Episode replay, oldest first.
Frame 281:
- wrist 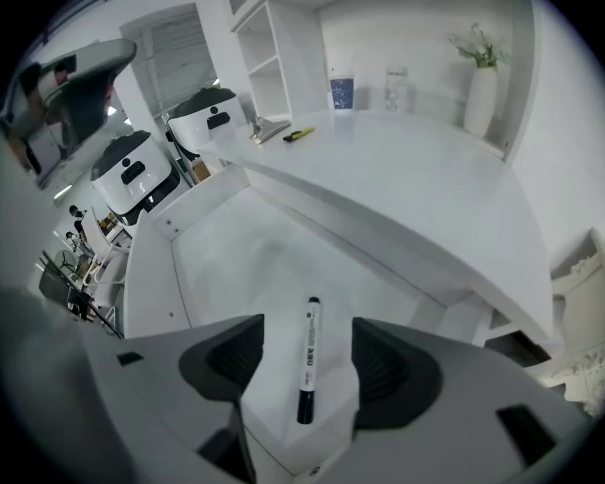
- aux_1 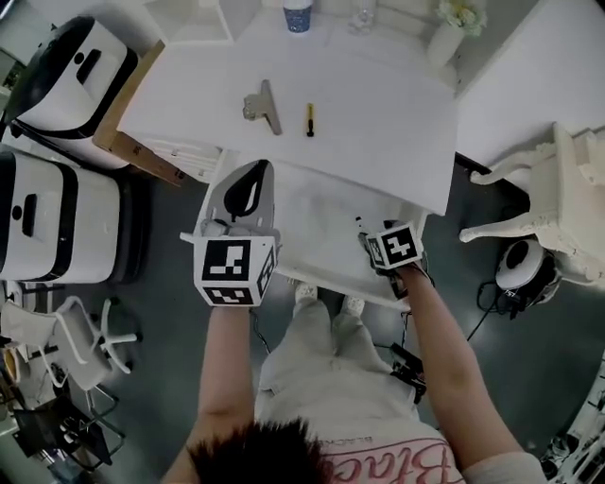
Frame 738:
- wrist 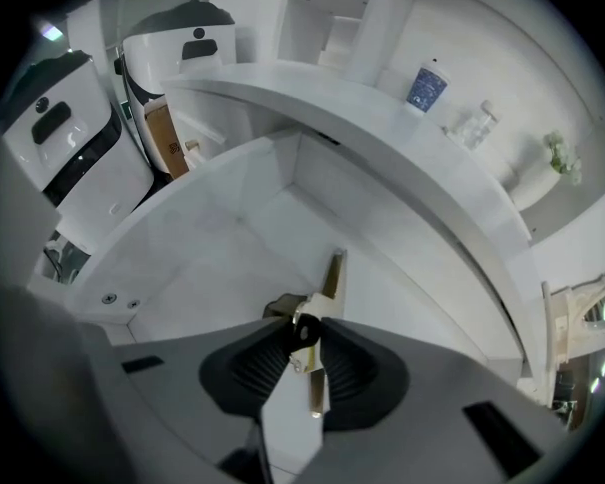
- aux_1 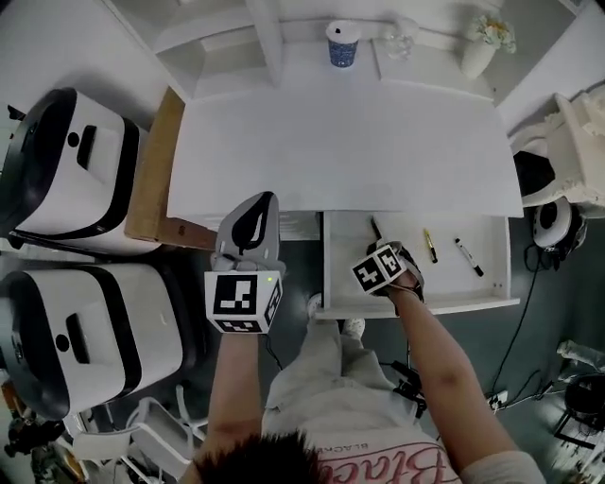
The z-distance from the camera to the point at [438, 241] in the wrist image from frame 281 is 0.073 m.
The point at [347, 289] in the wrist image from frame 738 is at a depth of 0.159 m.
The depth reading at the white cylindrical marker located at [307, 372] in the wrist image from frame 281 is 0.135 m.
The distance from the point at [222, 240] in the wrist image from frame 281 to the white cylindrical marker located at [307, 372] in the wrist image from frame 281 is 0.282 m.
